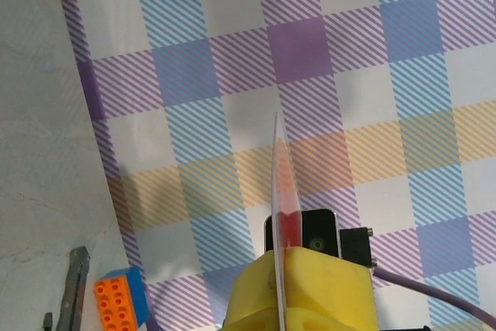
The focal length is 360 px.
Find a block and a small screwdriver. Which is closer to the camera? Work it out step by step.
Block: at (120, 293), depth ≈ 38.2 cm
Small screwdriver: at (48, 320), depth ≈ 29.3 cm
Compare the depths: 29.3 < 38.2
Closer: small screwdriver
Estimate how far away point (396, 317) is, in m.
0.594
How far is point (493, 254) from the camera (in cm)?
58.6
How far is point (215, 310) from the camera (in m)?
0.575
